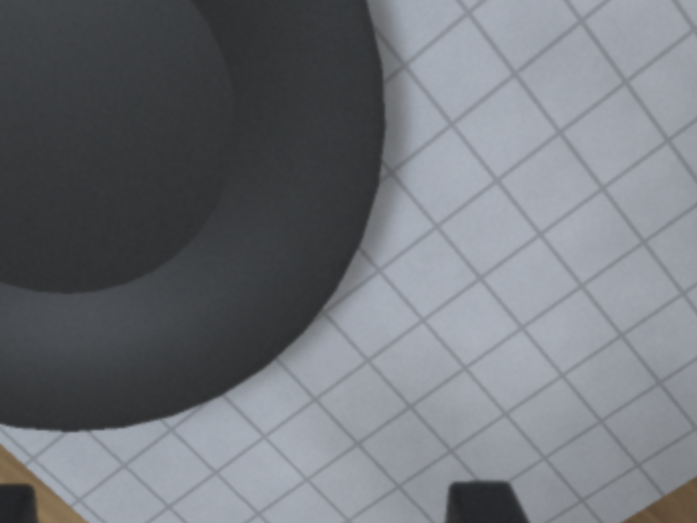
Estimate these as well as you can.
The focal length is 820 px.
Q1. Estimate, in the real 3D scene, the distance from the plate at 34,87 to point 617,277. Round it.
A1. Estimated: 17 centimeters.

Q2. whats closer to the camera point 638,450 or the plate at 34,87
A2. The plate at 34,87.

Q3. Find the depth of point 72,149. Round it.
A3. Roughly 22 centimeters from the viewpoint.

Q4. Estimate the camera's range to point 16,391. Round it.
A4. 23 centimeters, roughly.

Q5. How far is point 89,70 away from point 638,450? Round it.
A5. Straight line: 20 centimeters.

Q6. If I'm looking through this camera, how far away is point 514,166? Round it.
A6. I'd estimate 23 centimeters.

